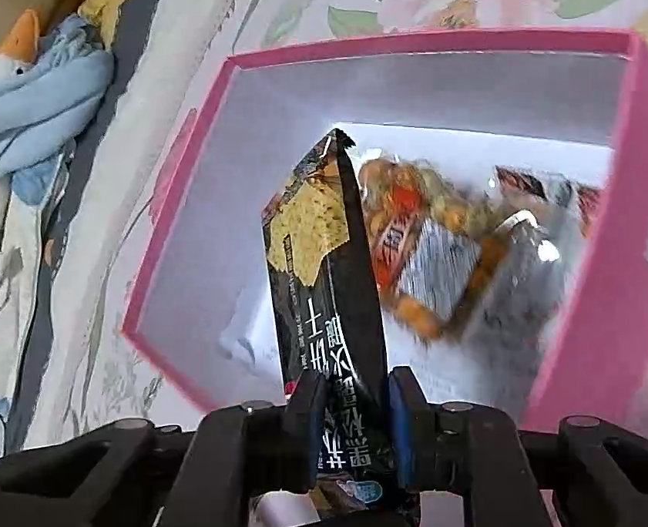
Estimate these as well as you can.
Question: Need depth of the surface at <624, 283> from the camera. Give it in cm. A rough figure will do. Digits only.
Answer: 19

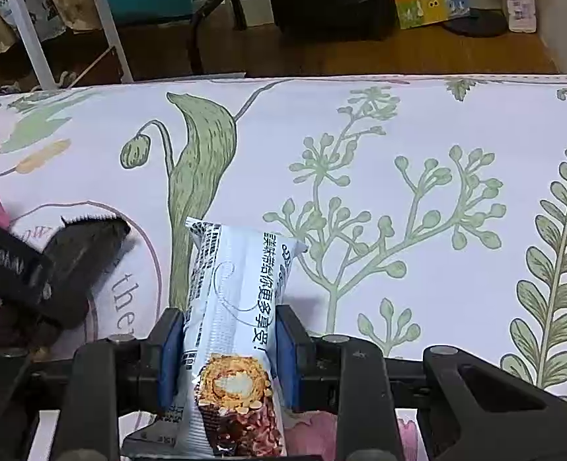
Question: Need depth of the surface at <34, 86> from the camera. Give it in cm. A rough figure will do. Digits only.
Answer: 148

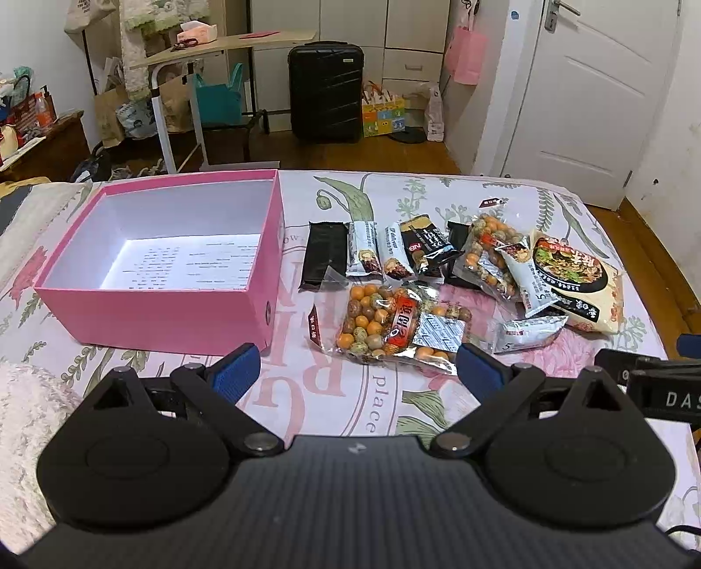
Question: Need depth of the surface at <211, 330> from the camera. Give it in cm. A rough figure will do. Digits only.
Answer: 29

